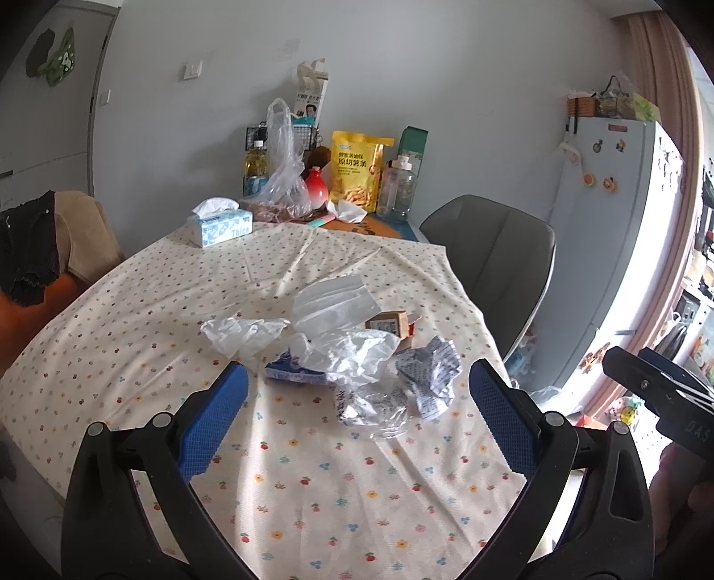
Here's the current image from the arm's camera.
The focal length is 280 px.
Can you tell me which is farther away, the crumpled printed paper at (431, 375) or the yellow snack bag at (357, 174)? the yellow snack bag
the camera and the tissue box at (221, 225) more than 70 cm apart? no
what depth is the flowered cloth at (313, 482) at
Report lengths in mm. approximately 173 mm
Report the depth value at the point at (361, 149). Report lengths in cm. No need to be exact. approximately 84 cm
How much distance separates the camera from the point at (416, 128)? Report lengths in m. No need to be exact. approximately 0.90 m
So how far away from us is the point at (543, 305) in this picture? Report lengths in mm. approximately 1110 mm
